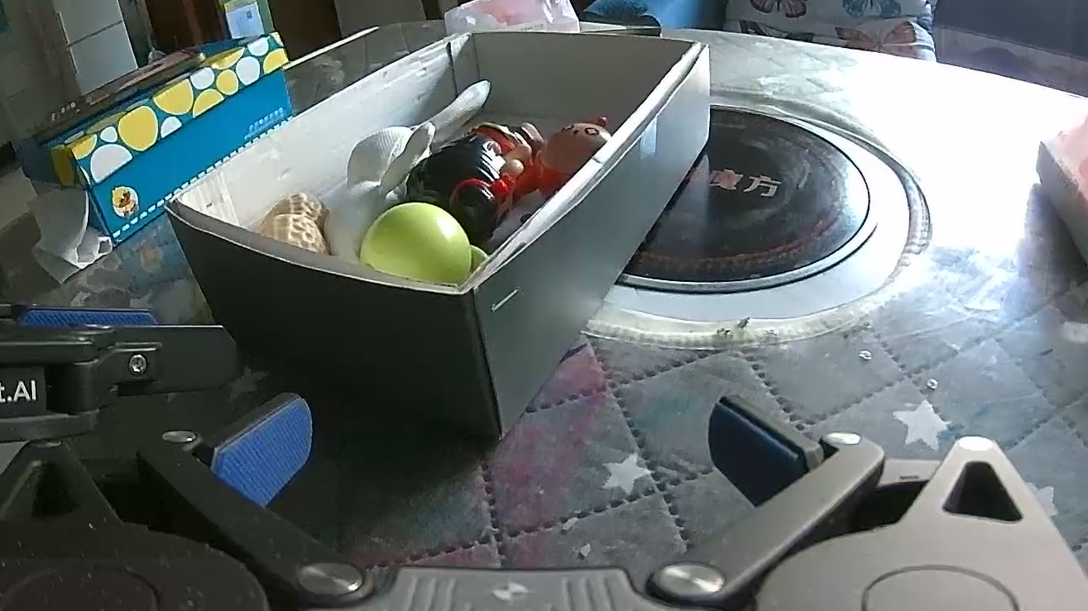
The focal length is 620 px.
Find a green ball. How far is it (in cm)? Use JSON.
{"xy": [415, 240], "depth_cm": 26.1}
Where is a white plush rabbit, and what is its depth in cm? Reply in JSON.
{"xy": [360, 202], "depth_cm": 30.6}
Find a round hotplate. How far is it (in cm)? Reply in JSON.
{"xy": [774, 206], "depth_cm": 34.0}
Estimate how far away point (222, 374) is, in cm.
16.7
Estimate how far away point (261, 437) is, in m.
0.102
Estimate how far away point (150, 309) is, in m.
0.327
